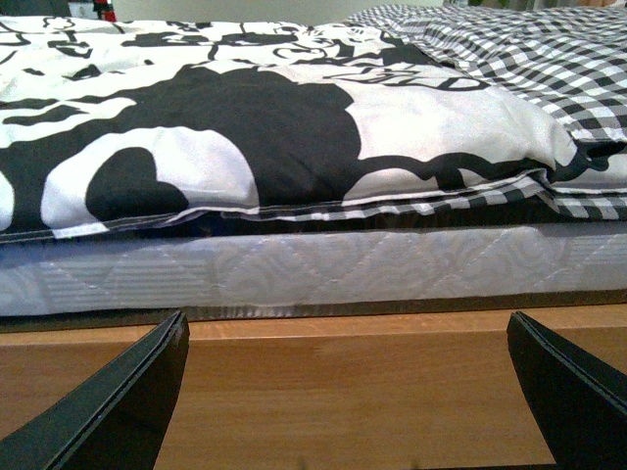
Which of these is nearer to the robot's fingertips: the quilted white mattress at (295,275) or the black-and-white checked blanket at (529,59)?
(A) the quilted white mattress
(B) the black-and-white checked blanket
A

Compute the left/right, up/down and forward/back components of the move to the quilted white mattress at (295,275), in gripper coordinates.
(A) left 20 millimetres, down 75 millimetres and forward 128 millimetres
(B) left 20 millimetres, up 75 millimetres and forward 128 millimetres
A

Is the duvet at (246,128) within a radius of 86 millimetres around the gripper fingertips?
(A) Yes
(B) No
B

